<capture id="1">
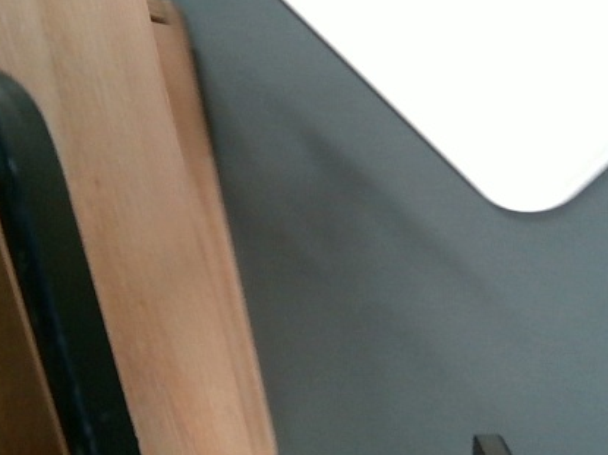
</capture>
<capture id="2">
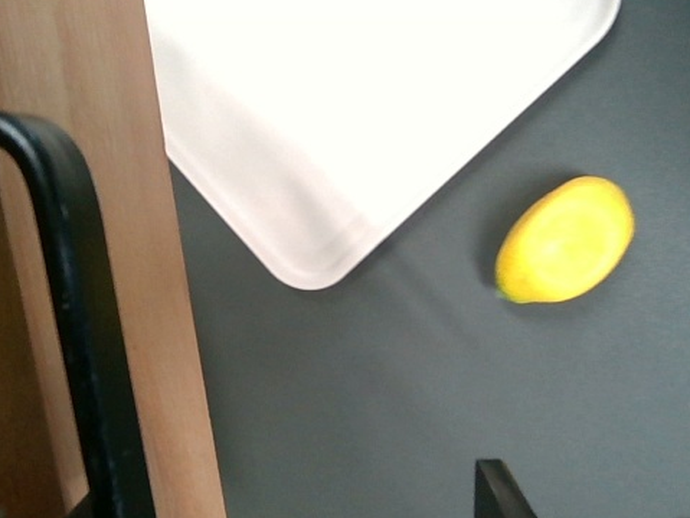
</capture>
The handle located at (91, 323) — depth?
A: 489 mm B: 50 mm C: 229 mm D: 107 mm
D: 107 mm
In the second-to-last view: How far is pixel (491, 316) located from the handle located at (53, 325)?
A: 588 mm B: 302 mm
B: 302 mm
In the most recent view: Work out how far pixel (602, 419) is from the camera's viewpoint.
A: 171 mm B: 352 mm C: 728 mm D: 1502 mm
B: 352 mm
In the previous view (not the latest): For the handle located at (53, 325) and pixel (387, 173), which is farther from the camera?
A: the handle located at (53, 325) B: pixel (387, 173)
B: pixel (387, 173)
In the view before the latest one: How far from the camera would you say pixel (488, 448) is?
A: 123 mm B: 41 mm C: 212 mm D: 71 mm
A: 123 mm
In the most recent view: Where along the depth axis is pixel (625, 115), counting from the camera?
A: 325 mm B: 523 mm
A: 325 mm
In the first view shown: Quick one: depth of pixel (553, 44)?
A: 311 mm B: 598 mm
A: 311 mm
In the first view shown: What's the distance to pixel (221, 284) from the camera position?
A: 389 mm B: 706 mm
A: 389 mm
